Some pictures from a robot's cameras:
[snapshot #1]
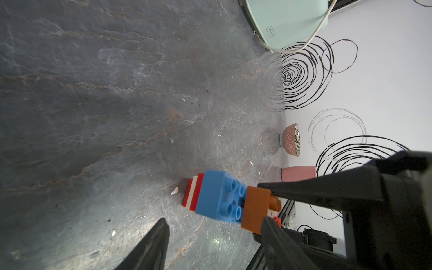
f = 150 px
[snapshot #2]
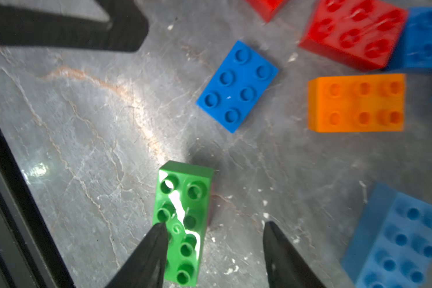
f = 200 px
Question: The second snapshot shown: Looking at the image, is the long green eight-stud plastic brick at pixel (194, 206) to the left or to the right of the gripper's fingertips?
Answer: left

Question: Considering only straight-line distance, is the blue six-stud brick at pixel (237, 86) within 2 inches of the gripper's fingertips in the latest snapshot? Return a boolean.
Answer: false

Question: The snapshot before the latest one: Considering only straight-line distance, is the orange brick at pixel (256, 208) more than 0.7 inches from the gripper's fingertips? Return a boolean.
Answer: true

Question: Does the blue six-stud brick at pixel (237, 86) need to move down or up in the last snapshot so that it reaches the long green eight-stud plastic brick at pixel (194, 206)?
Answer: down

